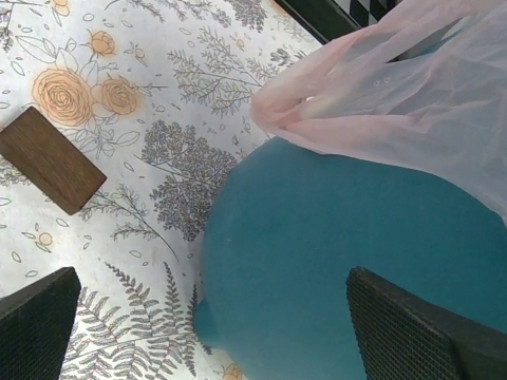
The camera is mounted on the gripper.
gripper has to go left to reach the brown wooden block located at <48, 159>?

yes

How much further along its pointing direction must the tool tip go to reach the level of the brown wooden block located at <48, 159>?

Approx. 10.7 centimetres.

